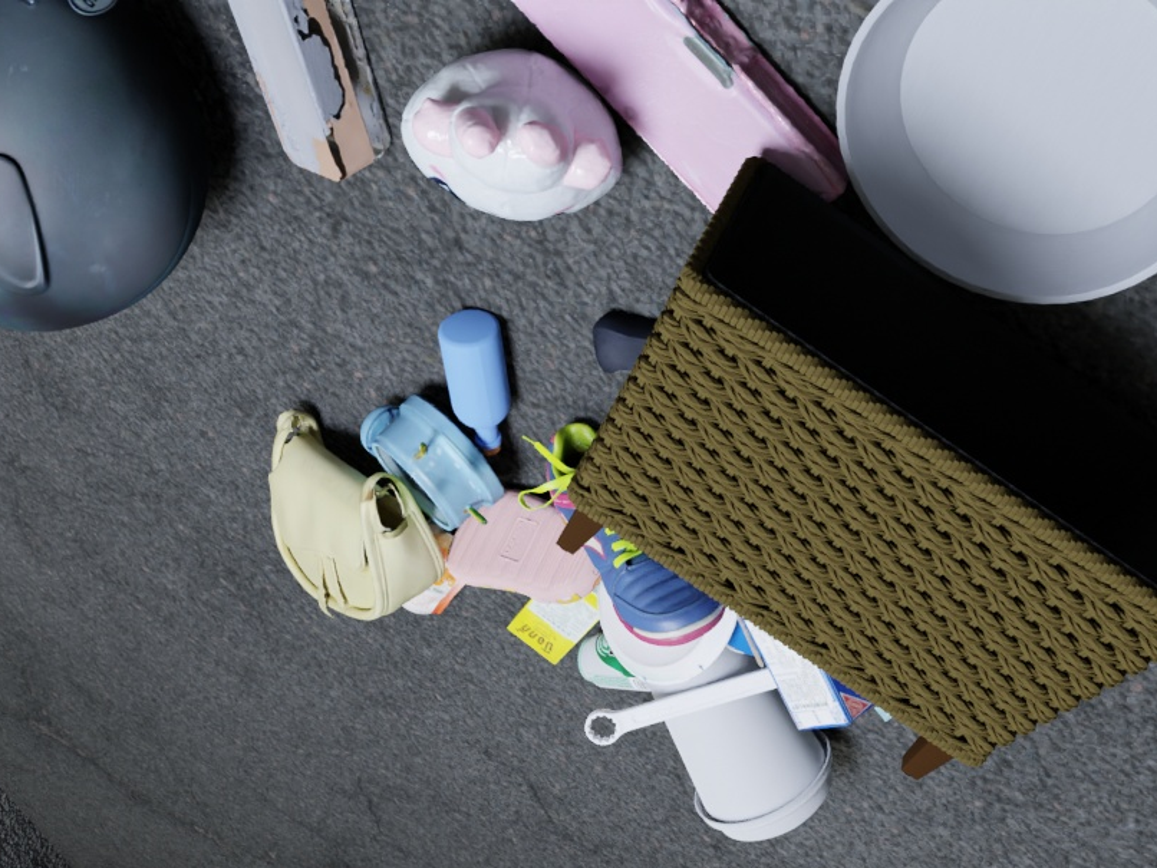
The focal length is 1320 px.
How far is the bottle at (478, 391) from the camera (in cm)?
105.6
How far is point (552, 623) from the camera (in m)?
1.232
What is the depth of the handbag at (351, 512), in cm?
120.9
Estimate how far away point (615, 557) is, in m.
0.930
